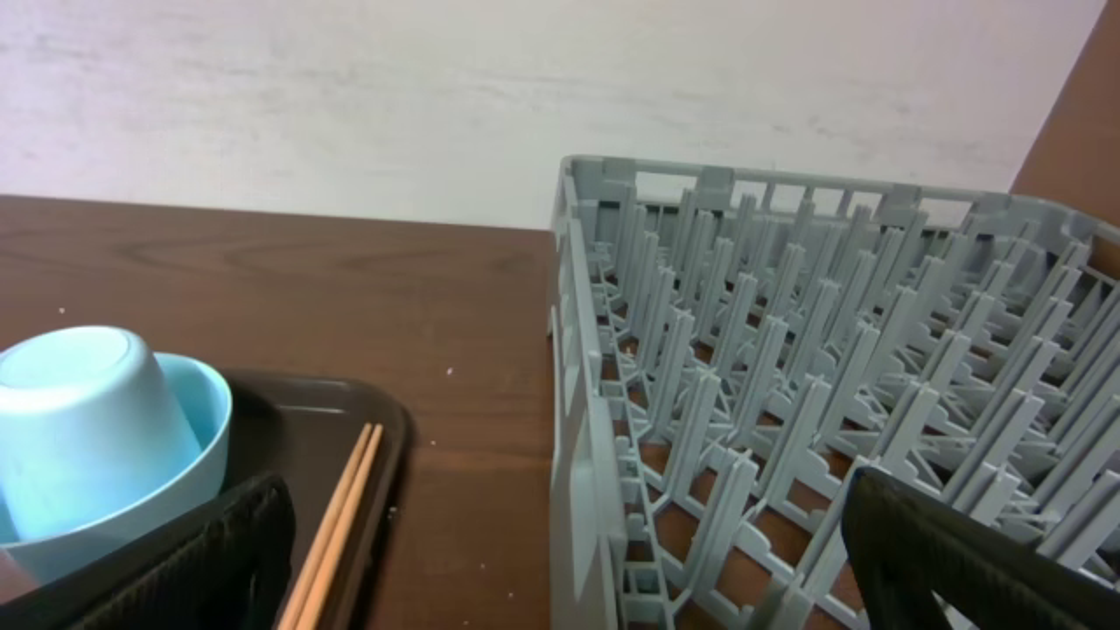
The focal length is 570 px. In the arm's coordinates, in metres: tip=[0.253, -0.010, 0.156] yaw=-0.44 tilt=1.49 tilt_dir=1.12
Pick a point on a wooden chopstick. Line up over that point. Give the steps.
Wooden chopstick: pixel (312, 562)
Going straight down, the gripper lands: below the picture
Offset right in the picture ≈ -0.098 m
Offset up in the picture ≈ 0.099 m
Picture right, in the arm's axes = (cos(yaw), sin(yaw)) = (cos(-0.44), sin(-0.44)) = (0.905, -0.426)
Picture up, in the arm's axes = (-sin(yaw), cos(yaw)) = (0.426, 0.905)
Move = offset right × picture right + offset up × picture up = -0.098 × (0.905, -0.426) + 0.099 × (0.426, 0.905) = (-0.047, 0.131) m
New position = tip + move = (0.253, -0.010) + (-0.047, 0.131) = (0.206, 0.121) m
Distance to move = √((-0.047)² + 0.131²) = 0.139 m
Lined up to begin with (within 0.02 m)? 0.139 ≥ 0.02, so no
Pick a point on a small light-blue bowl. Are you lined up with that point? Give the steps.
Small light-blue bowl: pixel (53, 557)
Going straight down, the gripper lands: below the picture
Offset right in the picture ≈ -0.179 m
Offset up in the picture ≈ 0.072 m
Picture right, in the arm's axes = (cos(yaw), sin(yaw)) = (cos(-0.44), sin(-0.44)) = (0.905, -0.426)
Picture up, in the arm's axes = (-sin(yaw), cos(yaw)) = (0.426, 0.905)
Move = offset right × picture right + offset up × picture up = -0.179 × (0.905, -0.426) + 0.072 × (0.426, 0.905) = (-0.131, 0.141) m
New position = tip + move = (0.253, -0.010) + (-0.131, 0.141) = (0.122, 0.131) m
Distance to move = √((-0.131)² + 0.141²) = 0.192 m
Lined up (within 0.02 m)? 0.192 ≥ 0.02, so no
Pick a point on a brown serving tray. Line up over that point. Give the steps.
Brown serving tray: pixel (301, 417)
Going straight down, the gripper lands: below the picture
Offset right in the picture ≈ -0.143 m
Offset up in the picture ≈ 0.200 m
Picture right, in the arm's axes = (cos(yaw), sin(yaw)) = (cos(-0.44), sin(-0.44)) = (0.905, -0.426)
Picture up, in the arm's axes = (-sin(yaw), cos(yaw)) = (0.426, 0.905)
Move = offset right × picture right + offset up × picture up = -0.143 × (0.905, -0.426) + 0.200 × (0.426, 0.905) = (-0.044, 0.242) m
New position = tip + move = (0.253, -0.010) + (-0.044, 0.242) = (0.209, 0.232) m
Distance to move = √((-0.044)² + 0.242²) = 0.246 m
Lined up to begin with (within 0.02 m)? 0.246 ≥ 0.02, so no
